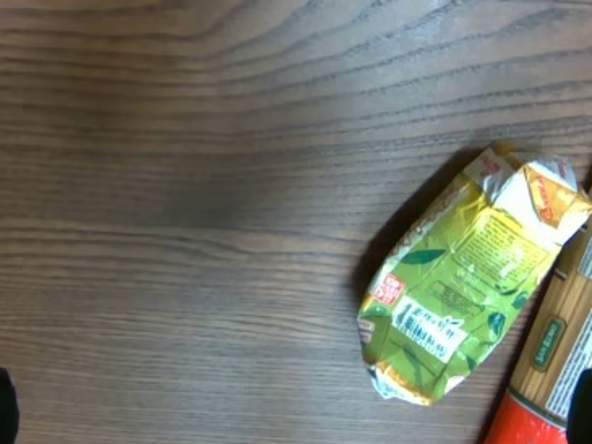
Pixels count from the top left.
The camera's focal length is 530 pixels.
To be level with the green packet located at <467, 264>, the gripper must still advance 13.8 cm.
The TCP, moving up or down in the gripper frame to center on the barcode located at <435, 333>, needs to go 9.7 cm down.
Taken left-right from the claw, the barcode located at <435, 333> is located 7.5 cm to the right.
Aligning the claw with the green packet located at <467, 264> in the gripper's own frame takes 8.5 cm to the right and 5.7 cm down.
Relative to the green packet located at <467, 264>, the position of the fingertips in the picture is lower.
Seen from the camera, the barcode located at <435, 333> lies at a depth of 26.2 cm.
